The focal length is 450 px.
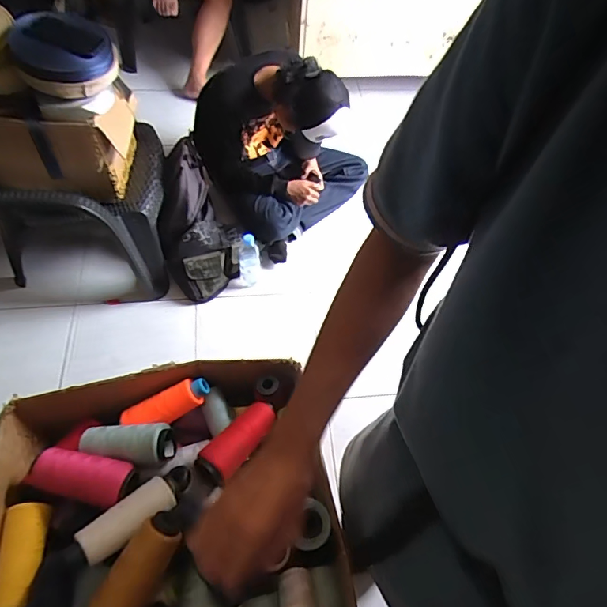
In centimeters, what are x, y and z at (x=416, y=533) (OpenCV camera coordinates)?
(8.7, 17.7, 34.3)

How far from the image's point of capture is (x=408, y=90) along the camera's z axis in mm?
2169

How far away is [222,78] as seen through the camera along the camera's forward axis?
1.42m

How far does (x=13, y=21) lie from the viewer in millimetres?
987

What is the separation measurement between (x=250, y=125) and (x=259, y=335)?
72.7 cm

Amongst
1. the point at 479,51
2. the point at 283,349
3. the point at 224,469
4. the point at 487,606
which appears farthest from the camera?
the point at 283,349

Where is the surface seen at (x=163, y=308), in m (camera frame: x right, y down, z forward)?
(-0.461, 0.017, 1.466)

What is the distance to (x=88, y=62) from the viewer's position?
1.00 metres

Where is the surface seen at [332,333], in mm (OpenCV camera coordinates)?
(28, 29, 425)

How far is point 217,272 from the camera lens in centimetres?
146.4

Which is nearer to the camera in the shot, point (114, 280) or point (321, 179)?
point (114, 280)

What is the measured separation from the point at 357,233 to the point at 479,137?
161.5 centimetres

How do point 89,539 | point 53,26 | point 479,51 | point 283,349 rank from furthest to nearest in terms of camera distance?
point 283,349 → point 53,26 → point 89,539 → point 479,51

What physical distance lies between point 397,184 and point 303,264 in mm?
1357

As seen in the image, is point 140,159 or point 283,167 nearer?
point 140,159

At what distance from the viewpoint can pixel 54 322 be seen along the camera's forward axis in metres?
1.37

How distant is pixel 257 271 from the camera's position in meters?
1.52

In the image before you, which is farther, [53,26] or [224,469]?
[53,26]

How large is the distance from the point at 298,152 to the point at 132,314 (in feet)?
2.71

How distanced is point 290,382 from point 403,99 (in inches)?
77.84

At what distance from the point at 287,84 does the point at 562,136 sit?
1.26 m

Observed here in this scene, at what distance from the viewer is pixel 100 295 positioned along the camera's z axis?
4.842 ft

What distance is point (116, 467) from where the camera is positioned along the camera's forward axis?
500mm
